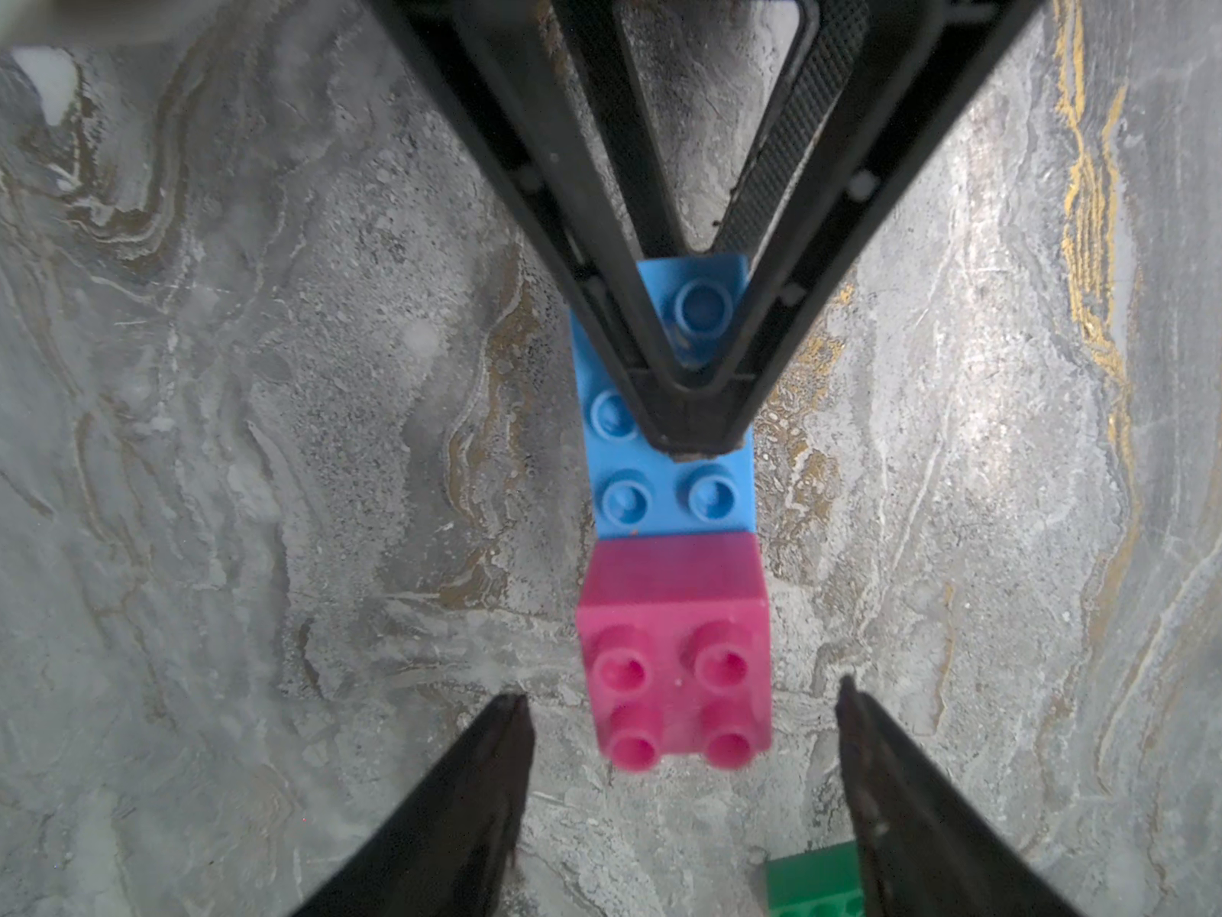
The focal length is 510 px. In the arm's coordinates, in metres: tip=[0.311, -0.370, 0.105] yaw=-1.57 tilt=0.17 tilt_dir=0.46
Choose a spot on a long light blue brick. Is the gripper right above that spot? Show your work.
Long light blue brick: at (670, 485)
Going straight down, the gripper lands at: (687, 725)
Error right in the picture ≈ -0.004 m
Error up in the picture ≈ 0.041 m
Picture right, in the arm's axes = (cos(yaw), sin(yaw)) = (cos(-1.57), sin(-1.57)) = (0.001, -1.000)
Picture up, in the arm's axes = (-sin(yaw), cos(yaw)) = (1.000, 0.001)
Move = error right × picture right + error up × picture up = -0.004 × (0.001, -1.000) + 0.041 × (1.000, 0.001) = (0.041, 0.004) m
Goal = tip + move = (0.311, -0.370) + (0.041, 0.004) = (0.352, -0.366) m
Length of the move = √(0.041² + 0.004²) = 0.041 m
Lined up (within 0.02 m)? 0.041 ≥ 0.02, so no
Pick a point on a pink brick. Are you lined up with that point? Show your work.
Pink brick: at (673, 682)
Going straight down, the gripper lands at: (687, 725)
Error right in the picture ≈ -0.002 m
Error up in the picture ≈ 0.018 m
Picture right, in the arm's axes = (cos(yaw), sin(yaw)) = (cos(-1.57), sin(-1.57)) = (0.001, -1.000)
Picture up, in the arm's axes = (-sin(yaw), cos(yaw)) = (1.000, 0.001)
Move = error right × picture right + error up × picture up = -0.002 × (0.001, -1.000) + 0.018 × (1.000, 0.001) = (0.018, 0.002) m
Goal = tip + move = (0.311, -0.370) + (0.018, 0.002) = (0.329, -0.368) m
Length of the move = √(0.018² + 0.002²) = 0.018 m
Lined up (within 0.02 m)? 0.018 < 0.02, so yes
